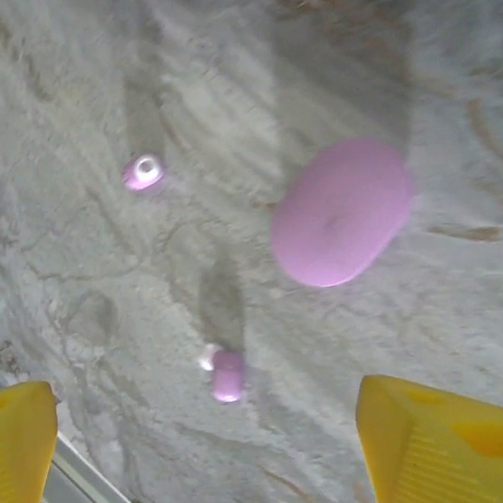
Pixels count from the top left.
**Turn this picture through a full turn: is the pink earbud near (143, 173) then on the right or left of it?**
left

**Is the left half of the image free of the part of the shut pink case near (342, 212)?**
yes

